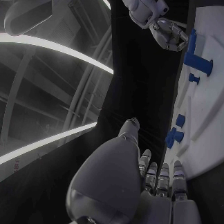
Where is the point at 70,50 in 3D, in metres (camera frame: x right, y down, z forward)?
(-0.701, -0.843, 1.409)

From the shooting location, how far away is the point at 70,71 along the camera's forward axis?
7.433 ft

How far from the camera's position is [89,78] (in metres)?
2.48

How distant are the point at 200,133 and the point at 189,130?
36 mm

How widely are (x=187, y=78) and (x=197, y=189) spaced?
200mm

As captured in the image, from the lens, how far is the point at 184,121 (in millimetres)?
136

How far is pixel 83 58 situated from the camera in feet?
5.57

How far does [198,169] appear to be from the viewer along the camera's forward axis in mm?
59

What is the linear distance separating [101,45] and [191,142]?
3074 millimetres

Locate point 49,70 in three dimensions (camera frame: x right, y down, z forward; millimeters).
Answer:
(-1346, -762, 1761)

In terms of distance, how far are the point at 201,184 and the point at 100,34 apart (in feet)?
11.45

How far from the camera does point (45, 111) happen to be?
1957mm

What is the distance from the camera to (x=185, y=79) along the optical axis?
7.21 inches

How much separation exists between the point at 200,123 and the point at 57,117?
2.71 meters

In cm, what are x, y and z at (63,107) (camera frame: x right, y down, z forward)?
(-127.9, -12.8, 232.1)

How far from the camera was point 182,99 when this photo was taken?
209 mm

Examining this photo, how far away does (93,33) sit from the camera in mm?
2580

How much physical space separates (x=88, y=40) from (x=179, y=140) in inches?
122.97
